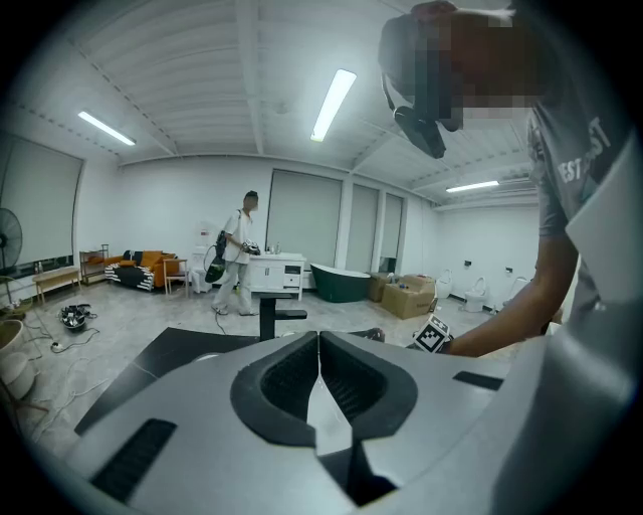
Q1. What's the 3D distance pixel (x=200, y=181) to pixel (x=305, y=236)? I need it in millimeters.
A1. 2489 millimeters

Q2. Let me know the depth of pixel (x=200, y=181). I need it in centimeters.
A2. 238.5 centimeters

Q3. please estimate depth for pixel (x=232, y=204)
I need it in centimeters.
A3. 265.6 centimeters

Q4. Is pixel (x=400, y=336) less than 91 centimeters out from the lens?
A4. no

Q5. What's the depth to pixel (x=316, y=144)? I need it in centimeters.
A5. 237.9 centimeters

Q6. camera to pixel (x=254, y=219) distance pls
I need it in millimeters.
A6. 2828 millimeters

